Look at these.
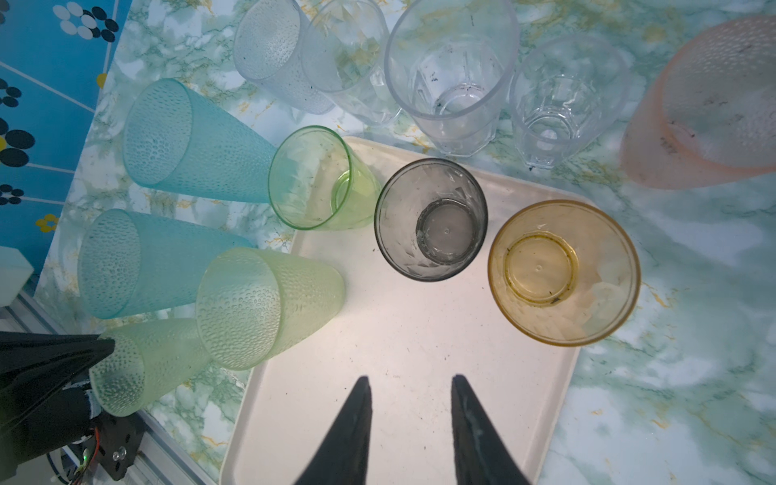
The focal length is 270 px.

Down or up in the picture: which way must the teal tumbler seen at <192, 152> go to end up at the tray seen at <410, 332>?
Down.
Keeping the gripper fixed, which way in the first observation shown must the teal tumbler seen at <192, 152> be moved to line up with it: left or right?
Right.
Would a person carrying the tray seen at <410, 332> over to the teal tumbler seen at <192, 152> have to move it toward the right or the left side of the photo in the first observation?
Left.
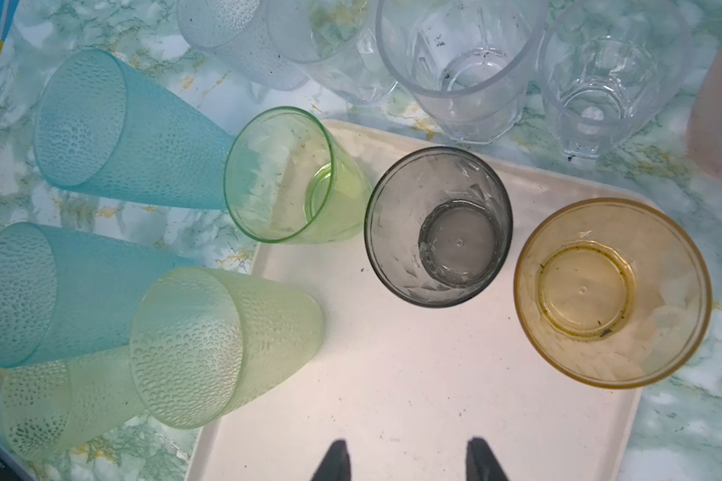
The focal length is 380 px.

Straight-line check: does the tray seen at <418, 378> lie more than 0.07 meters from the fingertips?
Yes.
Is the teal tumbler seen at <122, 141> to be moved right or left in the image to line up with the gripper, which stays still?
Right.
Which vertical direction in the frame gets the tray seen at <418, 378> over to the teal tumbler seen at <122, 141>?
Up.
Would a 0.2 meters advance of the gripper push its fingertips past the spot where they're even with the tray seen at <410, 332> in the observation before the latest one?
Yes.
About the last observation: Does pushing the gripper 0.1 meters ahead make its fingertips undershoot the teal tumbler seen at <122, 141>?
Yes.
